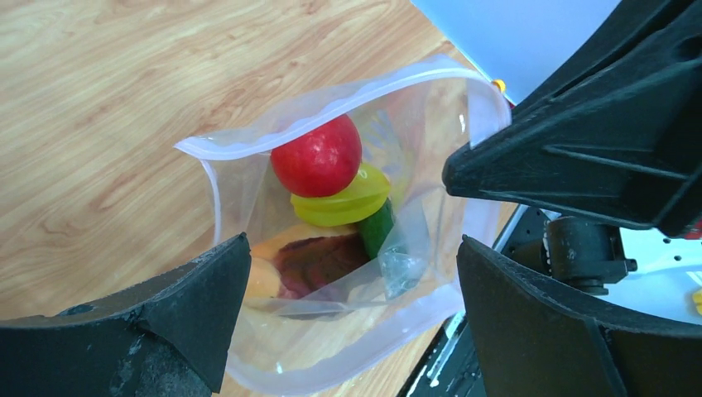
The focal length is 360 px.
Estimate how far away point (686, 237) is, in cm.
13.2
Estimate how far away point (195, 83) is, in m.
0.42
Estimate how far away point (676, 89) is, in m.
0.11
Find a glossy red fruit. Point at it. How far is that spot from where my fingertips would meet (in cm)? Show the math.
Where the fingertips would meet: at (354, 243), depth ≈ 14.9 cm
Glossy red fruit: at (315, 163), depth ≈ 26.8 cm
Ahead = object depth - fingertip depth = 26.8 - 14.9 = 11.9 cm
Right of the fingertips ≈ -3.0 cm
Down from the fingertips ≈ -4.6 cm
Distance = √(ahead² + right² + down²) = √(11.9² + (-3.0)² + (-4.6)²) = 13.1 cm
